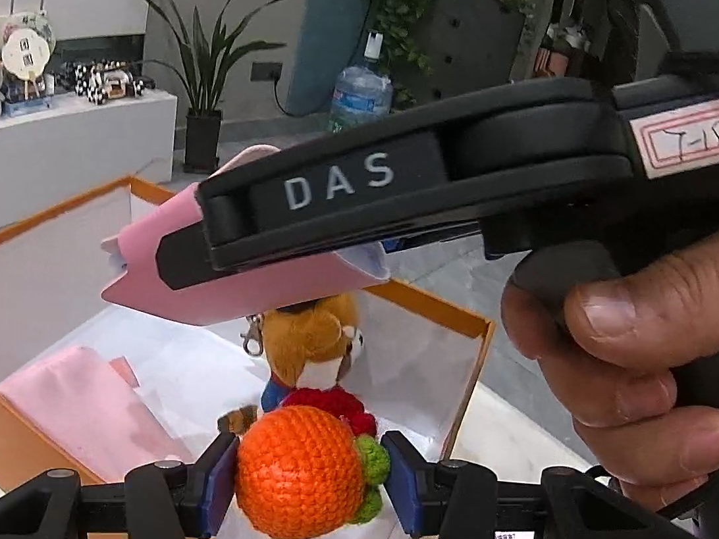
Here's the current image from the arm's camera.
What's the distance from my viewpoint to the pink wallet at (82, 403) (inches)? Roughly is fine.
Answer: About 10 in.
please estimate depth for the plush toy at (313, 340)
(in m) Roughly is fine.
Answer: About 0.26 m.
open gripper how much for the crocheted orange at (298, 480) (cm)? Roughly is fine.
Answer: About 3 cm.
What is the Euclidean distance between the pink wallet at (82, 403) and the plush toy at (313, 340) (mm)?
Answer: About 136 mm.
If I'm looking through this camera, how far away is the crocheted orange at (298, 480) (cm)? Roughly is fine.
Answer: About 12 cm.
